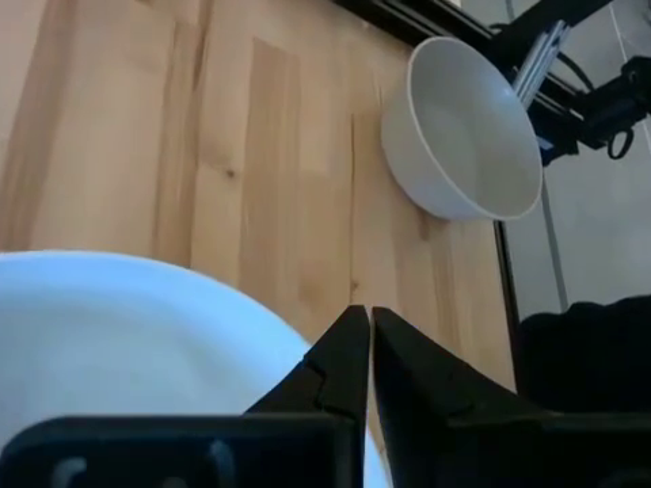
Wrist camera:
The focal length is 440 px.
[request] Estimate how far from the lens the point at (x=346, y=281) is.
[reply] 33.0 cm
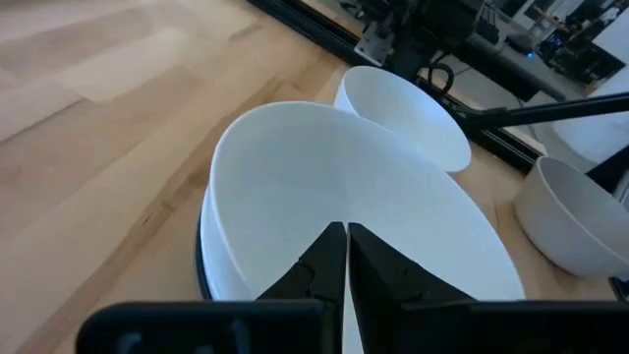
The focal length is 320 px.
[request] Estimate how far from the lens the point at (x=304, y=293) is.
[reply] 6.0 cm
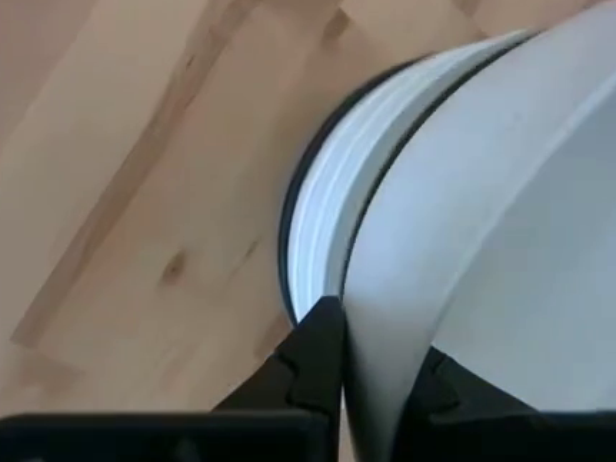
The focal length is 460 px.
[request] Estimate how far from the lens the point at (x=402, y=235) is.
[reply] 9.0 cm
